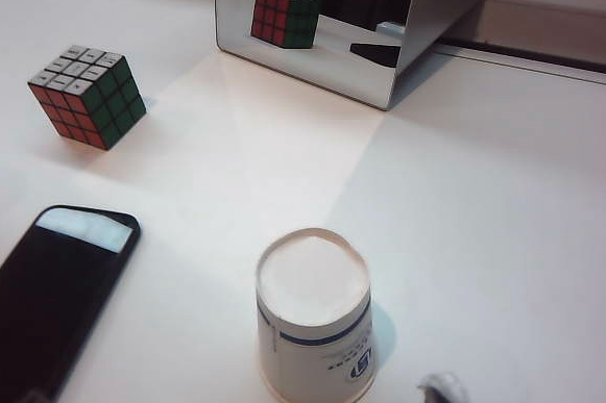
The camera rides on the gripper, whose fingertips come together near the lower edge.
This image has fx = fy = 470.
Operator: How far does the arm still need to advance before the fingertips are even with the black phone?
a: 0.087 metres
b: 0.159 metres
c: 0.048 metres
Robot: b
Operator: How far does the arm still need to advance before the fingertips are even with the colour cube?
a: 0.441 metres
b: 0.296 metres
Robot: b
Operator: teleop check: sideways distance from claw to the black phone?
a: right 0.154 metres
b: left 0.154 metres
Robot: b
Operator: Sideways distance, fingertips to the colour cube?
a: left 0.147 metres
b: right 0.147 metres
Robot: a
